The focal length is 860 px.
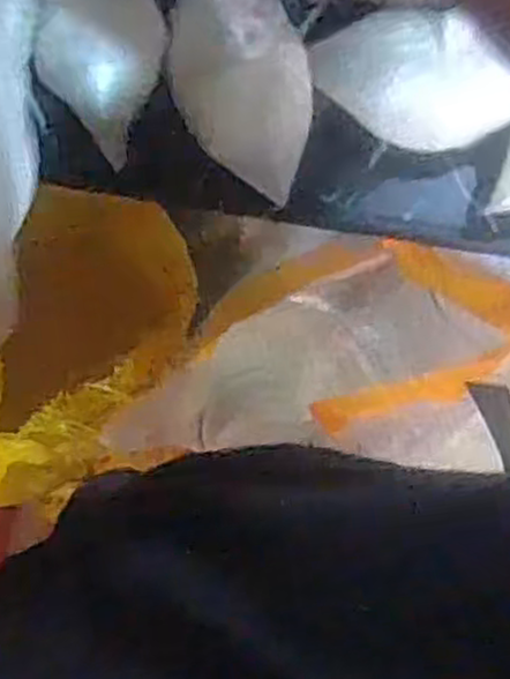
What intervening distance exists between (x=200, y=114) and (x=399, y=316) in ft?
1.424

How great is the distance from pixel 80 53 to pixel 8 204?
0.256 metres

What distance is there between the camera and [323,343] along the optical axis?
1064mm

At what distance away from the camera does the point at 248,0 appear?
20.74 inches

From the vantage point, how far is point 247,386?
3.314 feet

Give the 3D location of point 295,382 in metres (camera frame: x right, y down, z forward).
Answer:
(0.047, 0.055, 1.037)

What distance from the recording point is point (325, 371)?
107.4 cm

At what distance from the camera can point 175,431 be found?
1.002 metres

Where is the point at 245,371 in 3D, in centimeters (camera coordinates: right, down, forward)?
(-1.3, 4.0, 100.7)

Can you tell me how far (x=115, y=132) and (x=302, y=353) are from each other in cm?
53.5

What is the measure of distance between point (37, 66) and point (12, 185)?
284mm

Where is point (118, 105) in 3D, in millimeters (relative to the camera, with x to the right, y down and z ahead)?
(-84, -138, 538)

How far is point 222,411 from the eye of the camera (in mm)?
1012

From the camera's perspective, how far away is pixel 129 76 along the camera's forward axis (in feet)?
1.767

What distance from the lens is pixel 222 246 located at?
107.5cm

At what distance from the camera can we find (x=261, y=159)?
1.817 ft
